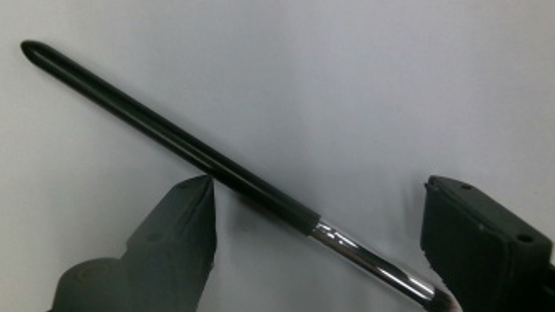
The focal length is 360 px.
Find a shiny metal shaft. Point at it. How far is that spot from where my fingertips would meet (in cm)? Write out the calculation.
Where the fingertips would meet: pixel (315, 205), depth ≈ 11.2 cm
Shiny metal shaft: pixel (402, 281), depth ≈ 10.9 cm
Forward = object depth − fingertip depth = 10.9 − 11.2 = -0.3 cm
Right of the fingertips ≈ 2.6 cm
Down from the fingertips ≈ 2.3 cm
Distance = √(forward² + right² + down²) = √((-0.3)² + 2.6² + 2.3²) = 3.5 cm
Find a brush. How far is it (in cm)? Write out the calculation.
Pixel: (307, 222)
Edges: (21, 44), (451, 311)
Apparent size = √((451 − 21)² + (311 − 44)²) = 506 px
Actual size ≈ 15.3 cm
Distance = focal length × actual size ÷ apparent size = 360 × 15.3 ÷ 506 = 10.9 cm
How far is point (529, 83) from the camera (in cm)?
10.3
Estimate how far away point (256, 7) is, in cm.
10.5
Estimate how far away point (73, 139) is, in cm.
11.3
